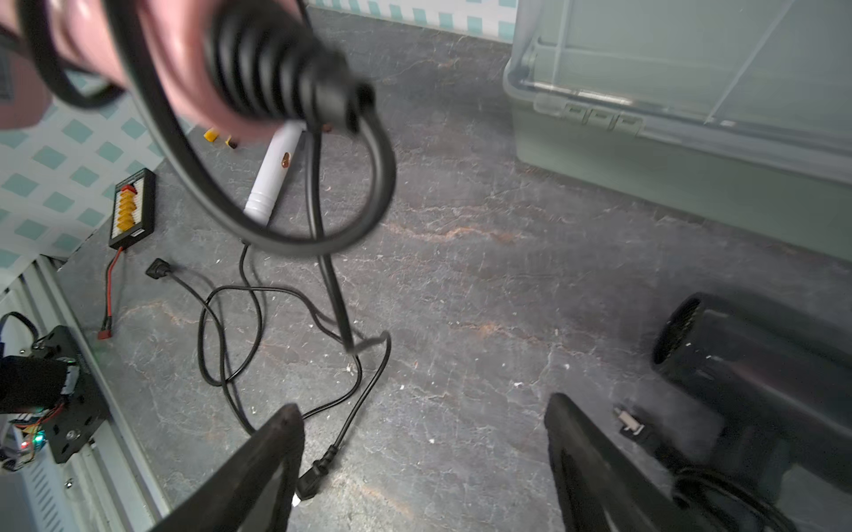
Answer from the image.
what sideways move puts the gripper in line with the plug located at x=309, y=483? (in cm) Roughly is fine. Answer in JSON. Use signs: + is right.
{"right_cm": -11}
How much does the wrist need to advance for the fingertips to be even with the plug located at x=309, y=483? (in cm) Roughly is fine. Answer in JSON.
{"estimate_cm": 10}
